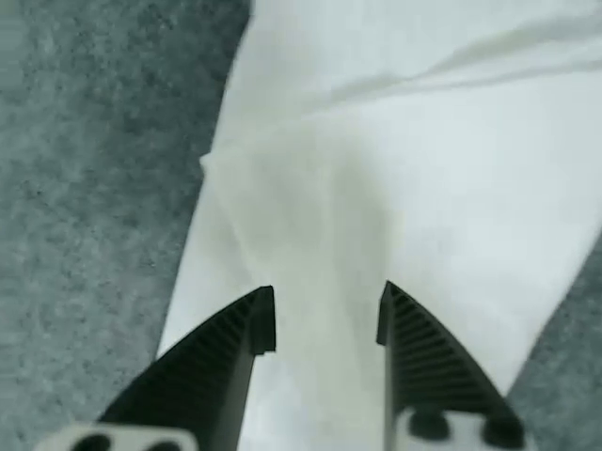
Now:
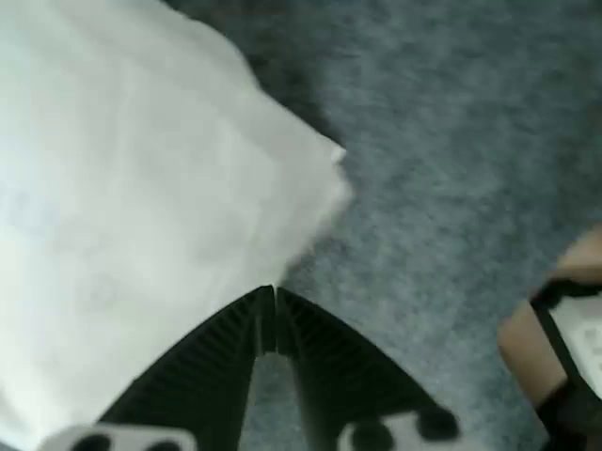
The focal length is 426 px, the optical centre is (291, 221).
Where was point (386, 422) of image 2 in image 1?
on the gripper
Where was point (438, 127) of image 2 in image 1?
out of view
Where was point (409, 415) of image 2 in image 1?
on the gripper
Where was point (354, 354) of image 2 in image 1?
on the gripper
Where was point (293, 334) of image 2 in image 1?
on the gripper
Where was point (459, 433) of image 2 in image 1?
on the gripper
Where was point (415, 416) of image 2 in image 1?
on the gripper
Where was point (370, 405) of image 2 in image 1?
on the gripper
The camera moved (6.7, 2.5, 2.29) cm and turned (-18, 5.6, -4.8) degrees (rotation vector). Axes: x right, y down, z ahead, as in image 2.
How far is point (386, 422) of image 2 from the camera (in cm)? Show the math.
Same point in image 1: it moves with the camera, so can't triangulate
Depth ~ 7.6 cm
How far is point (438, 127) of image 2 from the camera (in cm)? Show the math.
Same point in image 1: out of view, so can't triangulate
Depth ~ 12.7 cm
